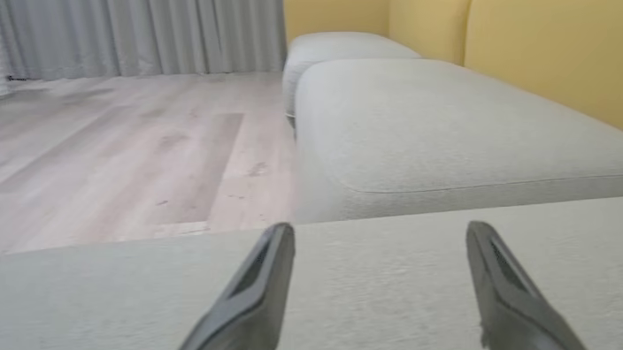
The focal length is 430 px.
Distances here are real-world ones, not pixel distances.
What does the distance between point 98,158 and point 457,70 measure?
133.0 centimetres

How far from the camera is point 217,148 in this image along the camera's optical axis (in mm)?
1811

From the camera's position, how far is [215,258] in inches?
13.41

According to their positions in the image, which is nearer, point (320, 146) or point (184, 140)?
point (320, 146)

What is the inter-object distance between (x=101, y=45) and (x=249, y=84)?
1213 mm

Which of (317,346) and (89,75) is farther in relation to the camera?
(89,75)

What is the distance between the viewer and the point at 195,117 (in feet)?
7.41

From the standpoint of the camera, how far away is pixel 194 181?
4.860ft

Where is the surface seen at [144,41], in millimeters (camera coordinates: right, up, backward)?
(-1210, 980, -3462)

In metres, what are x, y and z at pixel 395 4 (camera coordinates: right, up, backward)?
(0.476, 0.968, -2.481)

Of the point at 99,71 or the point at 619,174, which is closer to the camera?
the point at 619,174

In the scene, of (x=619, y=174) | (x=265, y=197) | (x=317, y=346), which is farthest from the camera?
(x=265, y=197)

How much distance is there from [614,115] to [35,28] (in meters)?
3.73

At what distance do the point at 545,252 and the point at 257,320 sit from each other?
0.29m

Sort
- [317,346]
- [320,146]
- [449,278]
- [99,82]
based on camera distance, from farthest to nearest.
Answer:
[99,82] > [320,146] > [449,278] > [317,346]

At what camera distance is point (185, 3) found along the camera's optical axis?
339.1 centimetres

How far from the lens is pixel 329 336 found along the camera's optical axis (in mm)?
237

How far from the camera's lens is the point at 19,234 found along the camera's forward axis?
120.8 centimetres

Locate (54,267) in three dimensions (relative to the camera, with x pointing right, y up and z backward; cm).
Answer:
(-19.7, -7.2, -36.0)

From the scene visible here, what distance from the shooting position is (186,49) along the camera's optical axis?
3502mm

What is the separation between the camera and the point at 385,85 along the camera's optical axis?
3.303ft

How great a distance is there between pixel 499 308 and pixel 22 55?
4.03 meters

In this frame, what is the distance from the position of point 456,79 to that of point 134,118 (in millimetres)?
1725
